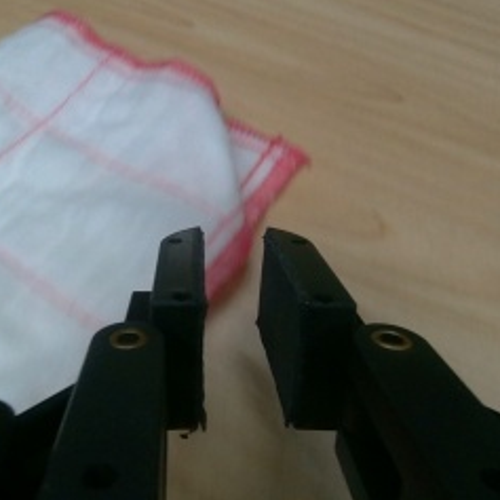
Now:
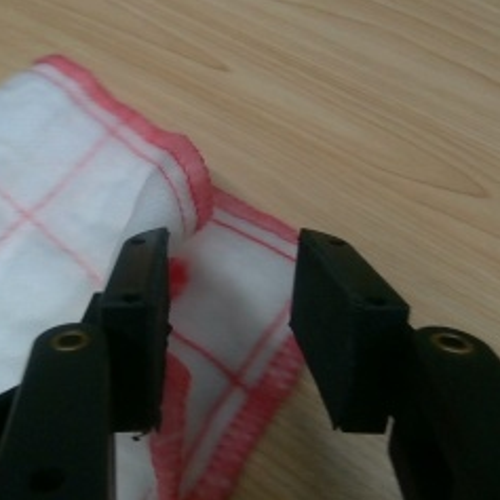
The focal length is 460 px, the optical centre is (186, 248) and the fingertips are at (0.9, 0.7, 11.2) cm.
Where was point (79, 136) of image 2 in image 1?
[78, 65]
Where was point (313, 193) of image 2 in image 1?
[264, 106]
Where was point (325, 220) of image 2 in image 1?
[275, 124]
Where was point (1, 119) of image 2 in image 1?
[14, 57]
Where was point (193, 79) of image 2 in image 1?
[165, 32]
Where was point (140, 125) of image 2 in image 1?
[127, 56]
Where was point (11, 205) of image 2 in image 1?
[28, 115]
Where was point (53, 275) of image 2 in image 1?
[66, 160]
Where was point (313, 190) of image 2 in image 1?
[264, 104]
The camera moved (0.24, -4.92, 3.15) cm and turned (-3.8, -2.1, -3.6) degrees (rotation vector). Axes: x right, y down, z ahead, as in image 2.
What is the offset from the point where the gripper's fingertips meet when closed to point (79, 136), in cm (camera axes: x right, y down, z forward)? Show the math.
Same point in image 1: (78, 65)
Lens distortion: small
With the camera's turn undone = (78, 65) rotated by (3.8, 2.1, 3.6) degrees = (106, 24)
Parallax in y = 24 - 136 = -112 px
Pixels from centre = 24 - 248 = -224 px
Depth = (focal length * move down - pixels from centre * move ahead) / parallax = (460 * (-4.92) - (-224) * 3.15) / (-112) = (-2263.2 - (-705.6)) / (-112) = -1557.6 / (-112) = 13.9 cm
Right of the camera = (x - centre x) * depth / focal length = (79 - 186) * 13.9 / 460 = -3.2 cm
Down from the camera = (y - centre y) * depth / focal length = (136 - 248) * 13.9 / 460 = -3.4 cm
From the fingertips = (right, down, depth) - fingertips = (-3.2, -3.4, 13.9) - (0.9, 0.7, 11.2) = (-4.1, -4.1, 2.7) cm
Is that point where the fingertips would close? no
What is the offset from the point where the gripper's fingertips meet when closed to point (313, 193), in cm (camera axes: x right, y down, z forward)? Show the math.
Same point in image 1: (264, 106)
Lens distortion: small
With the camera's turn undone = (264, 106) rotated by (3.8, 2.1, 3.6) degrees = (293, 77)
Parallax in y = 77 - 193 = -116 px
Pixels from centre = 77 - 248 = -171 px
Depth = (focal length * move down - pixels from centre * move ahead) / parallax = (460 * (-4.92) - (-171) * 3.15) / (-116) = (-2263.2 - (-538.65)) / (-116) = -1724.55 / (-116) = 14.9 cm
Right of the camera = (x - centre x) * depth / focal length = (313 - 186) * 14.9 / 460 = 4.1 cm
Down from the camera = (y - centre y) * depth / focal length = (193 - 248) * 14.9 / 460 = -1.8 cm
From the fingertips = (right, down, depth) - fingertips = (4.1, -1.8, 14.9) - (0.9, 0.7, 11.2) = (3.2, -2.5, 3.7) cm
Is that point where the fingertips would close? no
